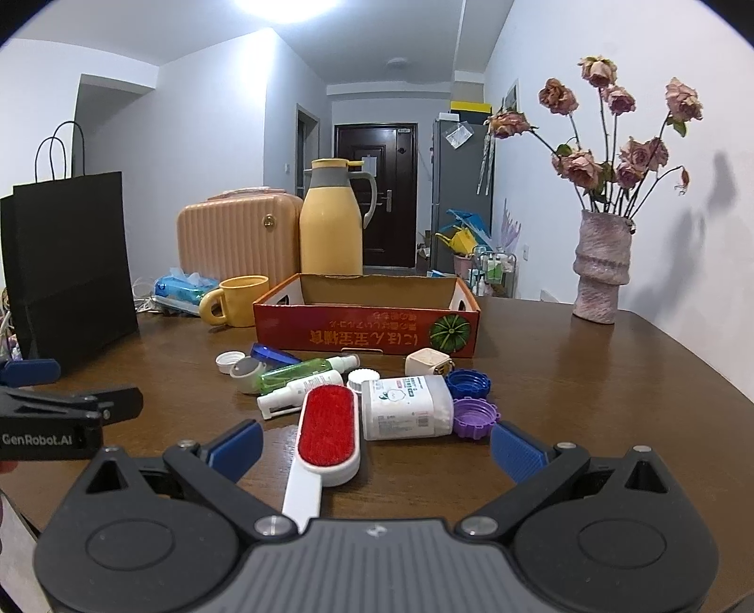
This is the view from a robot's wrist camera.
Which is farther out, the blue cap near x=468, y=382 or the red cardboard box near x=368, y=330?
red cardboard box

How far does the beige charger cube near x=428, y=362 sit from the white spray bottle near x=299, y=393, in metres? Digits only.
0.152

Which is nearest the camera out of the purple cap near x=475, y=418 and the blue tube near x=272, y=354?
purple cap

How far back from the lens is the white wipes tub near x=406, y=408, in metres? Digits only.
0.306

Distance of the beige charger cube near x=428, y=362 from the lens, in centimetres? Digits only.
41.0

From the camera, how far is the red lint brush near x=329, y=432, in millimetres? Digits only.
288

